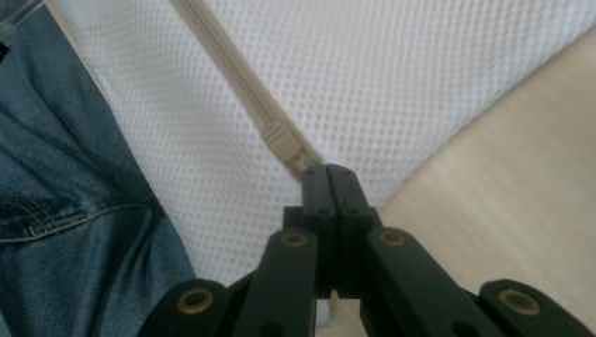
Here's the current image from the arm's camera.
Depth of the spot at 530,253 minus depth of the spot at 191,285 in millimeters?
68 mm
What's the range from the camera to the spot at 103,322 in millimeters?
198 mm
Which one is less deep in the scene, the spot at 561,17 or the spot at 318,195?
the spot at 318,195
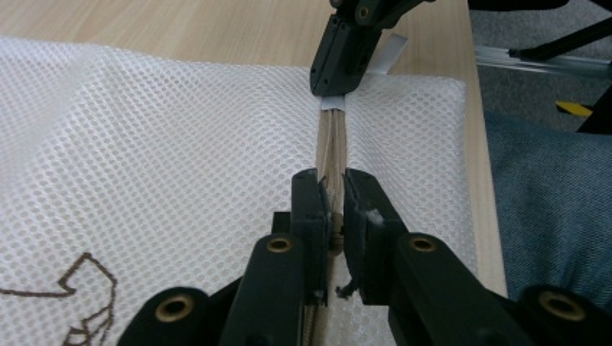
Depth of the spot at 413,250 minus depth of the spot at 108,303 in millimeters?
-60 mm
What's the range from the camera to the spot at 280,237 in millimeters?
73 mm
